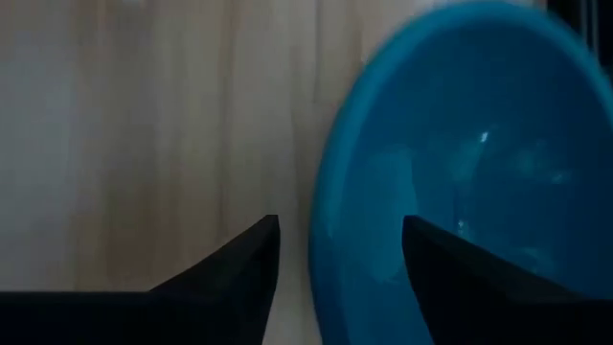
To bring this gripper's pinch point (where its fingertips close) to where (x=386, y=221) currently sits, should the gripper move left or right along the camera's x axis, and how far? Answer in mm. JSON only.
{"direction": "right", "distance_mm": 26}

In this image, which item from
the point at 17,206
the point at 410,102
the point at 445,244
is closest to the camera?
the point at 445,244

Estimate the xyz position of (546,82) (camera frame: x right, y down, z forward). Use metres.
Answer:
(0.107, -0.041, 0.139)

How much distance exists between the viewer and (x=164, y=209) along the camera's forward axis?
0.12m

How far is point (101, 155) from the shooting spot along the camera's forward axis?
112 mm

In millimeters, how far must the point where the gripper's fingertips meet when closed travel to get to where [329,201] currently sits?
15

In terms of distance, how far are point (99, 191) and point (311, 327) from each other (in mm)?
106

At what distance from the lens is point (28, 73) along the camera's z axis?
0.341 feet

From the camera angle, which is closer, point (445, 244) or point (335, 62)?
point (445, 244)

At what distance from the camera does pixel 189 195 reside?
0.12 m

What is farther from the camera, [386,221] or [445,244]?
[386,221]

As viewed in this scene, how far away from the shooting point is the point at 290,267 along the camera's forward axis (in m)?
0.14

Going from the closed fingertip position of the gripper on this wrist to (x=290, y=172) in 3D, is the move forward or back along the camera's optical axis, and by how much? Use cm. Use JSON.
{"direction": "forward", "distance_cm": 3.2}

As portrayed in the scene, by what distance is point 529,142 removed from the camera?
0.502 feet

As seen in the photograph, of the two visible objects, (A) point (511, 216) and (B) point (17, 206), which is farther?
(A) point (511, 216)

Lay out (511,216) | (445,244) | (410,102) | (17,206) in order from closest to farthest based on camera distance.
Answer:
(445,244) → (17,206) → (410,102) → (511,216)

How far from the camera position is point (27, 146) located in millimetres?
103

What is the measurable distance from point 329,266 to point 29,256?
10.0cm

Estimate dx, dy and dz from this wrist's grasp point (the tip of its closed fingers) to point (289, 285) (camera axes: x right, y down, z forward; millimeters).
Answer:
(-19, 32, 31)

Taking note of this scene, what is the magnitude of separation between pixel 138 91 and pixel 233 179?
0.05 meters

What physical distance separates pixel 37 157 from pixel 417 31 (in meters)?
0.14

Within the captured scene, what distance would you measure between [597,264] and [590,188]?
37 millimetres

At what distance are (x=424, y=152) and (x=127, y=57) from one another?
134 mm

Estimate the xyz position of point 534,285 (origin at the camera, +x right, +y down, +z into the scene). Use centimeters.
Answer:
(4.5, 2.2, 6.1)

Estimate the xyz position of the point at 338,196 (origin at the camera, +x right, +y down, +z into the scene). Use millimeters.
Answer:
(9, 7, 98)

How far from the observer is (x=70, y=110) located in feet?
0.36

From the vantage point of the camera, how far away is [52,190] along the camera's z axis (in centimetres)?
10.6
